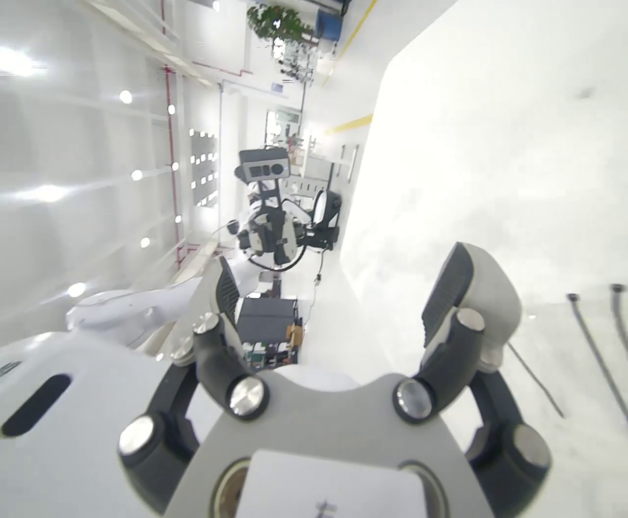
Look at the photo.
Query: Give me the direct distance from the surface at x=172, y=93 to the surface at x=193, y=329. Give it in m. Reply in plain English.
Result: Around 8.417 m.
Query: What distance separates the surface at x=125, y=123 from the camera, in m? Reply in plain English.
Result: I'd say 4.764 m.
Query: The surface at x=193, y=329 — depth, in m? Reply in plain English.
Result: Estimated at 0.081 m.
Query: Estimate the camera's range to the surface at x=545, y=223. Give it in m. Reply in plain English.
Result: Depth: 0.191 m.
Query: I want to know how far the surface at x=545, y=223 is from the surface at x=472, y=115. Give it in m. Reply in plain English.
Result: approx 0.174 m
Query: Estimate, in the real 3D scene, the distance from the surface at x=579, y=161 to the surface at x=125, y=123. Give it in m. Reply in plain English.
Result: Roughly 7.046 m.
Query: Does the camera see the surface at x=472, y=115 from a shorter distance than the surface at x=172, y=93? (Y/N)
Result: Y
